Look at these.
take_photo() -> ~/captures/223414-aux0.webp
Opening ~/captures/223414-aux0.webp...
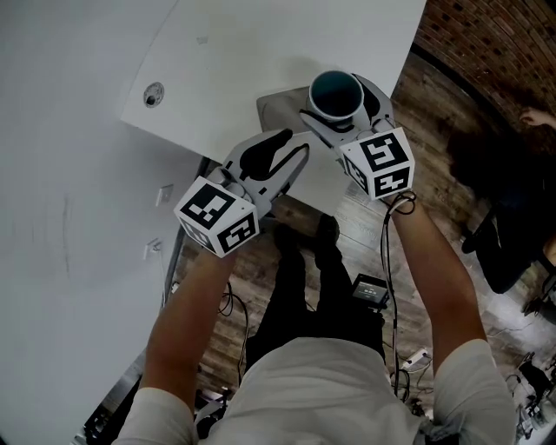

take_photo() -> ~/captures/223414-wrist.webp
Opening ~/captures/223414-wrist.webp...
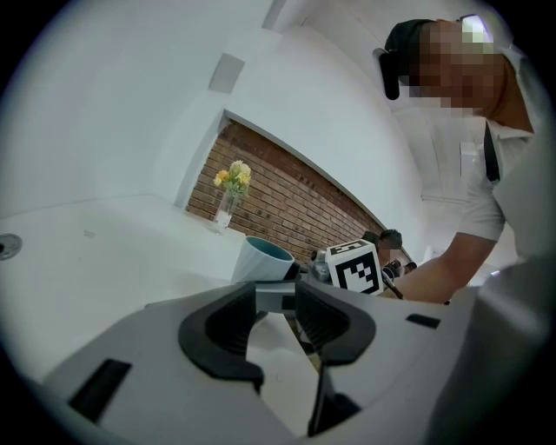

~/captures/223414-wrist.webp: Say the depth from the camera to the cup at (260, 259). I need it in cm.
~15.8 cm
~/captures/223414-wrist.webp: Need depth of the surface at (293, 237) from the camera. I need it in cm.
~113.2 cm
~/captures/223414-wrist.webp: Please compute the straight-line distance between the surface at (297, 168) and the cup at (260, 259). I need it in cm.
~100.7 cm
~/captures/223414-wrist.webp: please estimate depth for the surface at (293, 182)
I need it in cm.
~103.0 cm
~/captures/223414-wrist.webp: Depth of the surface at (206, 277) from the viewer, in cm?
~23.4 cm
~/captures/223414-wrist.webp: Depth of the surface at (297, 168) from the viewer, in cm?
~101.6 cm
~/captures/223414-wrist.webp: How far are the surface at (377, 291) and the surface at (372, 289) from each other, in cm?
~0.9 cm
